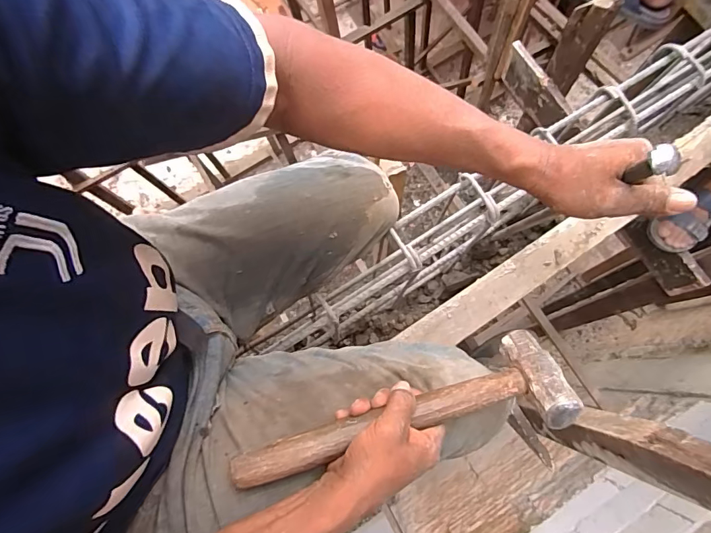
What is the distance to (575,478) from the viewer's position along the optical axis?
1891 mm

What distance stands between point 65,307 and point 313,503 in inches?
9.41

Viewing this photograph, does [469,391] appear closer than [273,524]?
No

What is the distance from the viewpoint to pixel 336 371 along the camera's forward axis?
0.46 m

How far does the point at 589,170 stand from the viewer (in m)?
0.32

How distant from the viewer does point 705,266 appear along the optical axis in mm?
875

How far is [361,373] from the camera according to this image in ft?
1.50

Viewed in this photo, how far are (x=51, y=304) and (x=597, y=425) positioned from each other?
63.1cm

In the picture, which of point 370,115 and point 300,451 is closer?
point 370,115

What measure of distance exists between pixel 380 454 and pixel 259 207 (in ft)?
1.01

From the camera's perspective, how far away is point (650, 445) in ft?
1.46

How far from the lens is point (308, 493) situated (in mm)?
372

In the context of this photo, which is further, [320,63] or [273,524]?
[273,524]

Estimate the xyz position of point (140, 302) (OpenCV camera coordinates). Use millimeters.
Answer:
(-148, 25, 315)

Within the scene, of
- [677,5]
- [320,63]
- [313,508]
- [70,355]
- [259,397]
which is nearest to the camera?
[70,355]

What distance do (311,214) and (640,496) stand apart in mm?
1703

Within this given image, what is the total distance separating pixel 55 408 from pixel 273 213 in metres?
0.31

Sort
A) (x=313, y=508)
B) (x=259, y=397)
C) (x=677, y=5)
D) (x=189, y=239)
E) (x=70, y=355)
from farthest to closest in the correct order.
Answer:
1. (x=677, y=5)
2. (x=189, y=239)
3. (x=259, y=397)
4. (x=313, y=508)
5. (x=70, y=355)

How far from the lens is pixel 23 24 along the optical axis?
0.612ft

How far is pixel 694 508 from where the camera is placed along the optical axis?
4.052ft

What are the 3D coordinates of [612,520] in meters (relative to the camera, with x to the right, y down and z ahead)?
(0.932, 0.922, 1.465)

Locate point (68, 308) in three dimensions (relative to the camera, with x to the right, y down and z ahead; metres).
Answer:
(-0.154, 0.023, 0.249)

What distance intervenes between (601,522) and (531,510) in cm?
50.4
